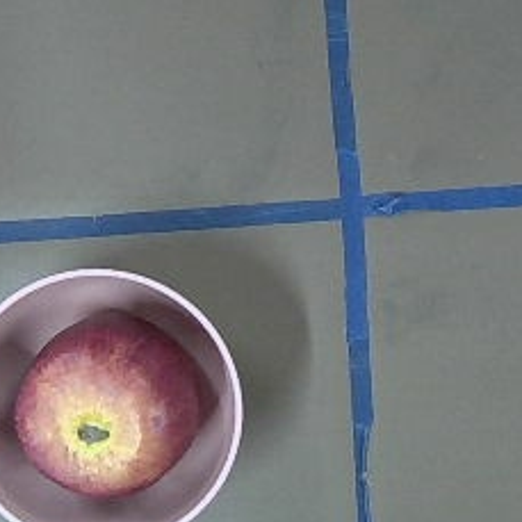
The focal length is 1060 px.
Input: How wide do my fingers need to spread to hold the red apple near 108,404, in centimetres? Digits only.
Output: 7.9
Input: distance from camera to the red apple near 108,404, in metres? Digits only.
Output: 0.449
